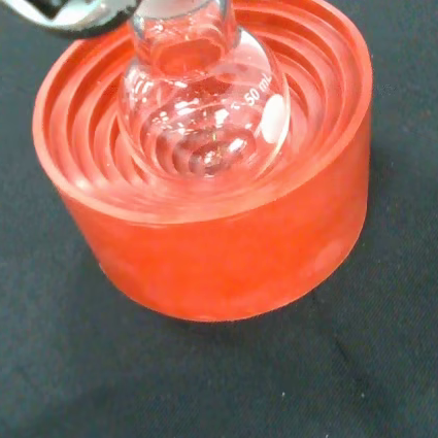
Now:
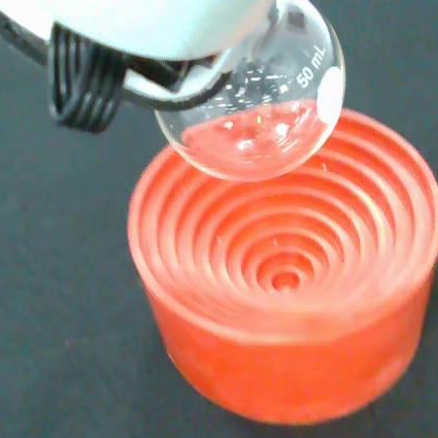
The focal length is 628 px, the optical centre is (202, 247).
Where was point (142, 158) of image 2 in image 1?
hidden
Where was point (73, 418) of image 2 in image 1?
out of view
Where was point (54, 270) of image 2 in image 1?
out of view
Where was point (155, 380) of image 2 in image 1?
[84, 292]
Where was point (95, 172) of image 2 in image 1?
[21, 94]
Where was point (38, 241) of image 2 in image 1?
out of view
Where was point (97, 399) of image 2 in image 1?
[23, 316]
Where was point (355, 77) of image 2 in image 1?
out of view
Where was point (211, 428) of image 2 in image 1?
[144, 333]
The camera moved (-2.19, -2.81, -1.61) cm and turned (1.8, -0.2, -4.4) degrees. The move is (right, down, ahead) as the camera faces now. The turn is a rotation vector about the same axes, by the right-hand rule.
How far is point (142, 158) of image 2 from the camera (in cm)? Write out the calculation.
Match in image 1: hidden, so can't triangulate
Depth by eye ≈ 28.9 cm
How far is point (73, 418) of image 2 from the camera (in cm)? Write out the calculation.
Match in image 1: out of view, so can't triangulate
Depth by eye ≈ 21.3 cm
